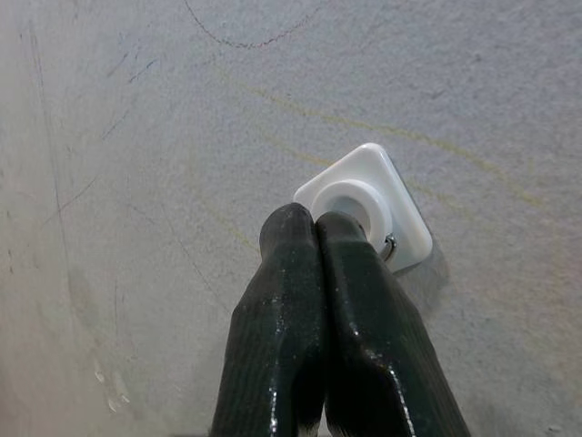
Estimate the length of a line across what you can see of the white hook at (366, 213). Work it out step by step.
Physical span ≈ 4.5 cm
Endpoints: (332, 165), (404, 268)
Span in pixels = √((404 - 332)² + (268 - 165)²) = 126 px
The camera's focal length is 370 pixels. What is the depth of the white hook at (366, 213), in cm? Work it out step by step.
Depth = focal length · physical span / span in pixels = 370 · 4.5 / 126 = 13.2 cm
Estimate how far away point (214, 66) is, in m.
0.177
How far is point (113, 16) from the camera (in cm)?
22.4
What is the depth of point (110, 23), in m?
0.227
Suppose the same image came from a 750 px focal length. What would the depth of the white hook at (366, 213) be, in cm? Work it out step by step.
Depth = focal length · physical span / span in pixels = 750 · 4.5 / 126 = 26.8 cm
